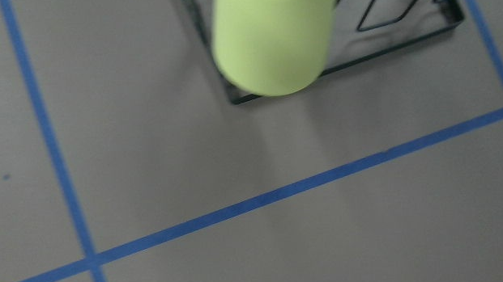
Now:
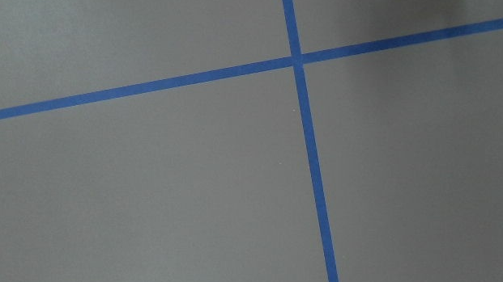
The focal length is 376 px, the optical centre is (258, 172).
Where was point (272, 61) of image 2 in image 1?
[63, 268]
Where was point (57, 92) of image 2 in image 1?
out of view
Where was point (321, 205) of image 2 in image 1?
out of view
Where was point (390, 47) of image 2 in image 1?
[198, 228]
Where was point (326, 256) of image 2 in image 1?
out of view
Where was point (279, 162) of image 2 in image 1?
out of view
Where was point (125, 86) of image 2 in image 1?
out of view
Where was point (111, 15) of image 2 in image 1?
out of view
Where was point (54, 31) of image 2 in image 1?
out of view
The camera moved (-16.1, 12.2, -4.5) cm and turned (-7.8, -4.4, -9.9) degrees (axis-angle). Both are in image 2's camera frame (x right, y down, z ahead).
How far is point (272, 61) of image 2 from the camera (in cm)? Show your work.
Match in image 1: (63, 268)
Lens distortion: small
Corrected for the turn = (63, 268) rotated by (7.8, 4.4, 9.9) degrees = (93, 182)
Disparity in x = 93 - 272 = -179 px
Pixels from centre = 93 - 258 = -165 px
Depth = (focal length * move right - pixels from centre * move ahead) / disparity = (376 * (-16.1) - (-165) * (-4.5)) / (-179) = (-6053.6 - 742.5) / (-179) = -6796.1 / (-179) = 38.0 cm
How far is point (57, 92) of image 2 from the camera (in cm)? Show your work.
Match in image 1: out of view, so can't triangulate
Depth by eye ~ 39.3 cm
